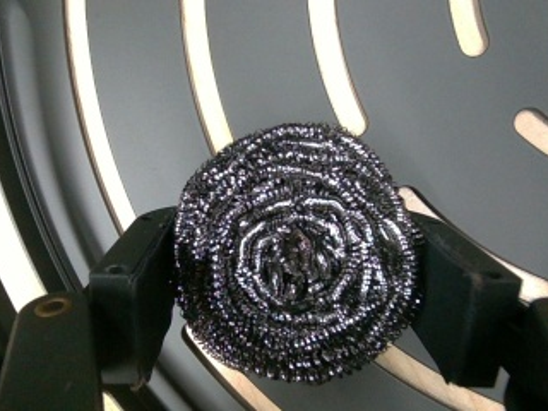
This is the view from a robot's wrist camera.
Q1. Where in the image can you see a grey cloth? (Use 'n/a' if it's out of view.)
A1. n/a

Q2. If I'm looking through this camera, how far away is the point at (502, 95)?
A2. 11.6 centimetres

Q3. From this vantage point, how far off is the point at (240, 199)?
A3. 7.1 centimetres

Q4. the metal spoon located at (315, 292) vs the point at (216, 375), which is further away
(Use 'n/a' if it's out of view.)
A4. n/a

